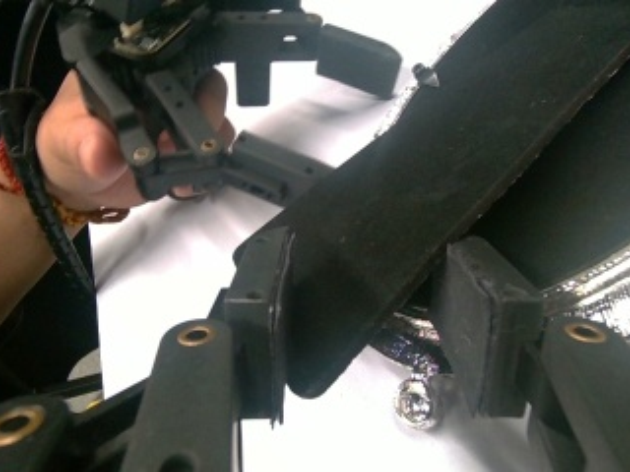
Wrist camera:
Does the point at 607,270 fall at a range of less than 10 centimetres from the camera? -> yes
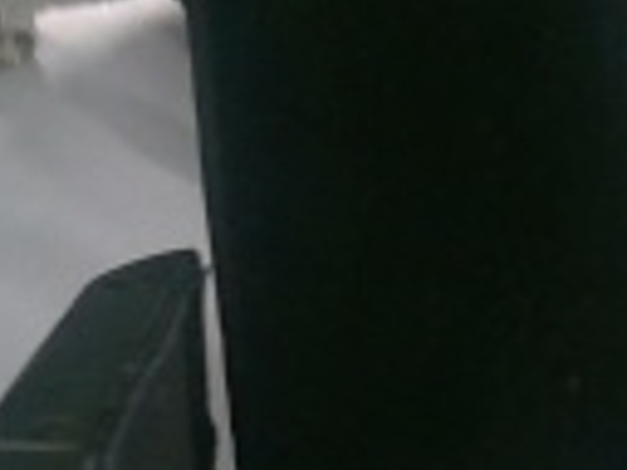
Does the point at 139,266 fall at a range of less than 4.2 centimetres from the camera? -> no
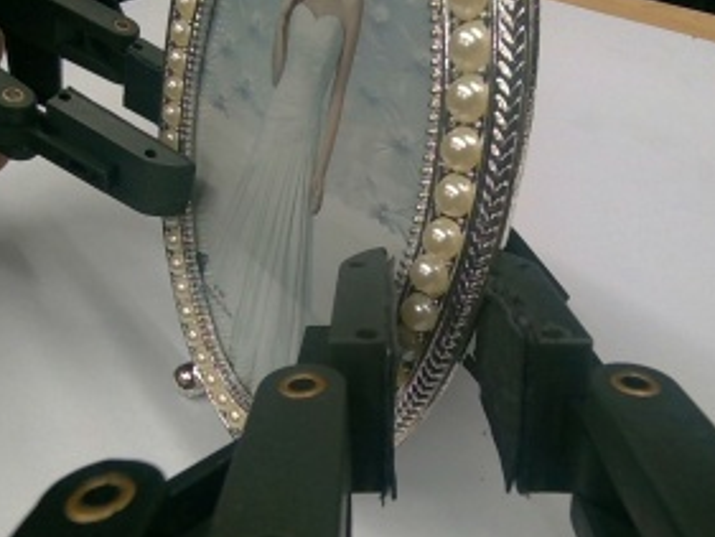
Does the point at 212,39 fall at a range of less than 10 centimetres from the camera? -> no
